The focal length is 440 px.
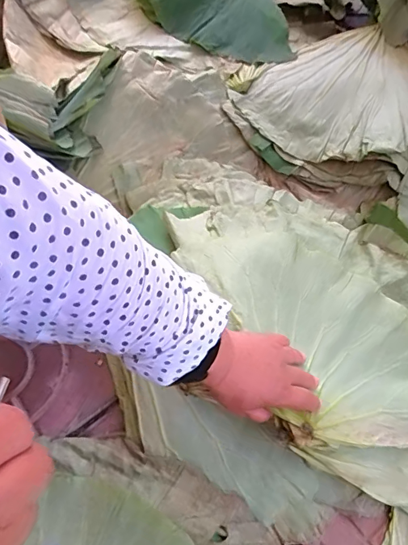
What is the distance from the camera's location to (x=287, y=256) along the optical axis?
26.20 inches

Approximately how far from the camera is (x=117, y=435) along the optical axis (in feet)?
2.120

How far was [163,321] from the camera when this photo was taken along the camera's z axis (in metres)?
0.374

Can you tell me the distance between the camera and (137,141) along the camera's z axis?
0.820 m

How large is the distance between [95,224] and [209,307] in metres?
0.146

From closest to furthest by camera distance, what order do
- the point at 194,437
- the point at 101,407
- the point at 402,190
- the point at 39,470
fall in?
the point at 39,470 < the point at 194,437 < the point at 101,407 < the point at 402,190

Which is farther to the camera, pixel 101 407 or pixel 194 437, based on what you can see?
pixel 101 407

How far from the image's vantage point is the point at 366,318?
66.0 cm

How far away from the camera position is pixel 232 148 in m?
0.835

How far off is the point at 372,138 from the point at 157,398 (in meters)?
0.560

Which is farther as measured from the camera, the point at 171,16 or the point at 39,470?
the point at 171,16

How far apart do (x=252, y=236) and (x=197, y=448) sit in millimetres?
322

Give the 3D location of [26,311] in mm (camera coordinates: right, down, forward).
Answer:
(-119, 27, 319)

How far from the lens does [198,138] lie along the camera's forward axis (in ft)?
2.713

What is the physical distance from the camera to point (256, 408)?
484mm

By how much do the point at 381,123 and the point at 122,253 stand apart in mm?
657

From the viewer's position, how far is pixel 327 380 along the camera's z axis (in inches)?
23.52

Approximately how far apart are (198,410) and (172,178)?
0.422 m

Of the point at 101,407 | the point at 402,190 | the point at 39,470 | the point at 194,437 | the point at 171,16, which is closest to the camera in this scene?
the point at 39,470

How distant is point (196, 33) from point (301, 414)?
2.768ft

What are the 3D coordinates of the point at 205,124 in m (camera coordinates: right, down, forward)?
(0.011, -0.276, 0.832)

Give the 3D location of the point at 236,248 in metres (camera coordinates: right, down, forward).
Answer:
(0.056, -0.037, 0.677)

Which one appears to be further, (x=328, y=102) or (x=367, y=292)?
(x=328, y=102)
